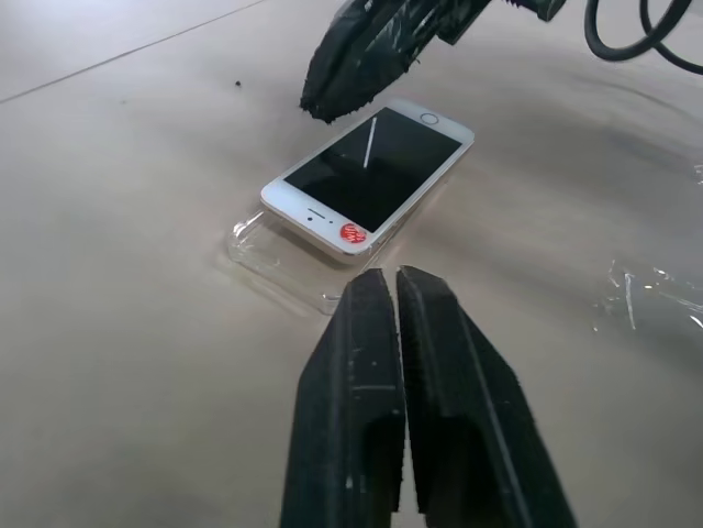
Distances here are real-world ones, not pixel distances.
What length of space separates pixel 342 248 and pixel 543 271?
0.094 metres

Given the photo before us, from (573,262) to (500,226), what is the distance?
0.038 m

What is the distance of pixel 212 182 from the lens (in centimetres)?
20.8

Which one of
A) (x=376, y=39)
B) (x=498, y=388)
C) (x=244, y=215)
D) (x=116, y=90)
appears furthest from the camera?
(x=116, y=90)

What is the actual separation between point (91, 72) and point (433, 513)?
30.4 centimetres

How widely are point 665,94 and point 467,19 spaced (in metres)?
0.235

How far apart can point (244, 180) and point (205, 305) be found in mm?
73

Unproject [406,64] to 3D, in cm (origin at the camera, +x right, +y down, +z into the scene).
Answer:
(2.2, -8.0, 17.1)

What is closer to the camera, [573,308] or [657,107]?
[573,308]

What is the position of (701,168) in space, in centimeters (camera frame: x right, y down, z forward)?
(21.7, -6.0, 26.6)

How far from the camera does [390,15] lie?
6.23 inches

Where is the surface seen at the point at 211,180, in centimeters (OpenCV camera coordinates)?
(-6.8, -4.1, 20.8)

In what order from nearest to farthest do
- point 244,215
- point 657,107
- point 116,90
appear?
point 244,215 → point 116,90 → point 657,107

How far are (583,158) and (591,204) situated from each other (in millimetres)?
42

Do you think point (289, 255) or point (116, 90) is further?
point (116, 90)

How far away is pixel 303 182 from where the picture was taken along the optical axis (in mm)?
193

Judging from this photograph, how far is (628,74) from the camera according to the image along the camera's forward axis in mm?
334

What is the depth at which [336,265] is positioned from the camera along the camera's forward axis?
185mm

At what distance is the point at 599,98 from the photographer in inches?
12.07

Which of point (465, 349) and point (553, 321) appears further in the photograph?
point (553, 321)

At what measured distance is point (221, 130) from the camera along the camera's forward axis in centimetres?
23.4

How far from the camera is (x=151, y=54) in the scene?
28.2cm

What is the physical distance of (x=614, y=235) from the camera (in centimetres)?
21.7
